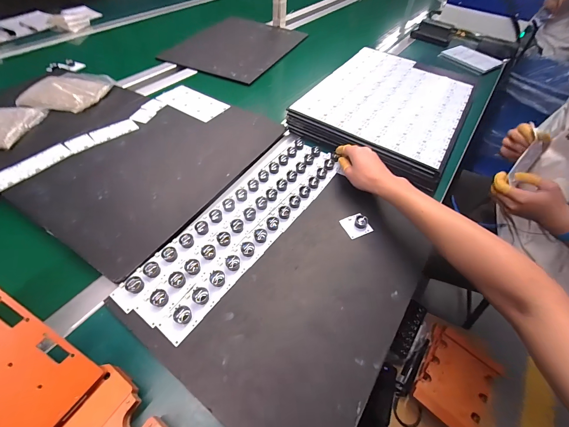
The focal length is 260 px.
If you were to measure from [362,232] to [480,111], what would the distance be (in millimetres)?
605

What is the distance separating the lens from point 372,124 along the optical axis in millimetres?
593

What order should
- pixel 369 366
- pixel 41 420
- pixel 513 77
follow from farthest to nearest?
1. pixel 513 77
2. pixel 369 366
3. pixel 41 420

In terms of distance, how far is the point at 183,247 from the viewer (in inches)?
17.15

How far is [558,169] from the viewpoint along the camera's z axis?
0.591 m

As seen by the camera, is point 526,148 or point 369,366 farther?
point 526,148

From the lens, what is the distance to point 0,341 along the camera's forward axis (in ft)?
0.863

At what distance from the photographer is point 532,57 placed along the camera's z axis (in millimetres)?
1438

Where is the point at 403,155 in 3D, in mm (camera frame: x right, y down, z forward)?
(246, -120, 538)

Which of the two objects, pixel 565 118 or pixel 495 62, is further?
pixel 495 62

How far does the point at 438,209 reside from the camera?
38.5cm

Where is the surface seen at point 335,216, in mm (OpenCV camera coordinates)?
(98, 5, 505)

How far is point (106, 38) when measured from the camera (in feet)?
3.281

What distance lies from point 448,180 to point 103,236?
0.693 metres

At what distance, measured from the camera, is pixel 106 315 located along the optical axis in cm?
36.7

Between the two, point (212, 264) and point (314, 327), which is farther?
point (212, 264)

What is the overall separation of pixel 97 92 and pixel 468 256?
2.916 ft

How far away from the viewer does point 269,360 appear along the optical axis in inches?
13.39

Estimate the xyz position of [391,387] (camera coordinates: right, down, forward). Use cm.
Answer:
(31.9, 51.8, 77.8)

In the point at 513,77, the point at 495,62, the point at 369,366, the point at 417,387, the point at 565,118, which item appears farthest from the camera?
the point at 513,77

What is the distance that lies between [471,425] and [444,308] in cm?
39.9

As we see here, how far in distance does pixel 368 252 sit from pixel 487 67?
91.0 cm

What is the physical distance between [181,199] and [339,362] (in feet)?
1.235
